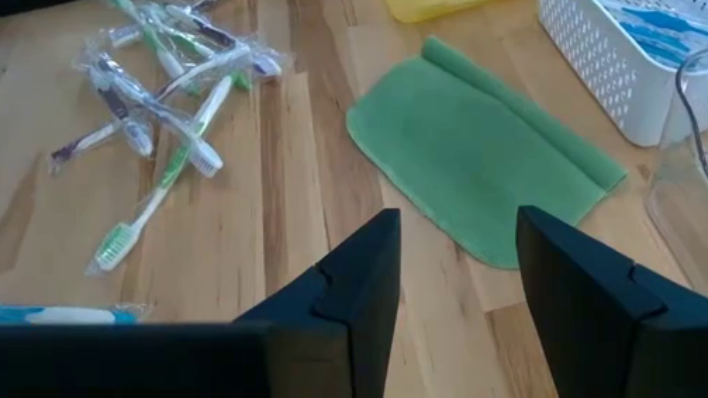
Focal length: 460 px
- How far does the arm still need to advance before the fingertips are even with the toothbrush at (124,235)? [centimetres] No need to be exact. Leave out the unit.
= 18
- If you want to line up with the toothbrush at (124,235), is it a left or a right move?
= left
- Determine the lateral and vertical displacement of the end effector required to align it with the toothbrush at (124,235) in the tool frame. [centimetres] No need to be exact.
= left 22, down 12
